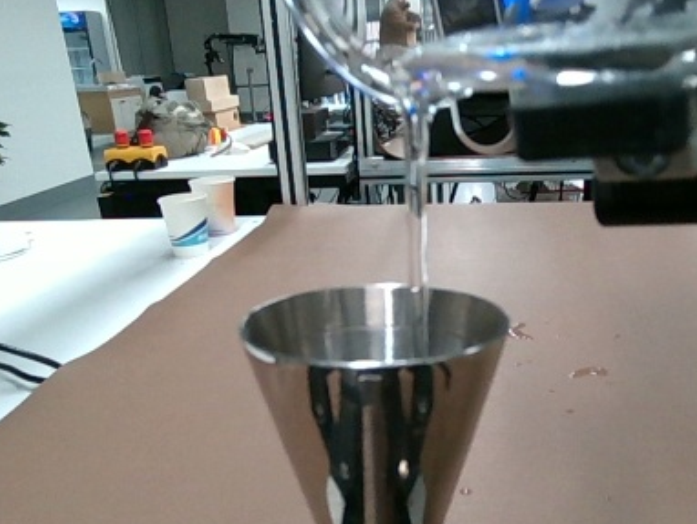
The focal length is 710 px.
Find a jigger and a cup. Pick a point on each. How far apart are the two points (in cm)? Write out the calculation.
Jigger: pixel (373, 373), depth ~ 10.4 cm
Cup: pixel (214, 187), depth ~ 111.3 cm
Gap in the image plane ~ 40.8 cm
Depth gap = 111.3 - 10.4 = 100.9 cm
Distance = sqrt(gap in the image plane**2 + depth gap**2) = sqrt(40.8**2 + 100.9**2) = 108.8 cm
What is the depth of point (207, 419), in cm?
54.4
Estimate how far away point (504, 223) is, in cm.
110.0
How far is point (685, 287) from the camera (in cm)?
78.7
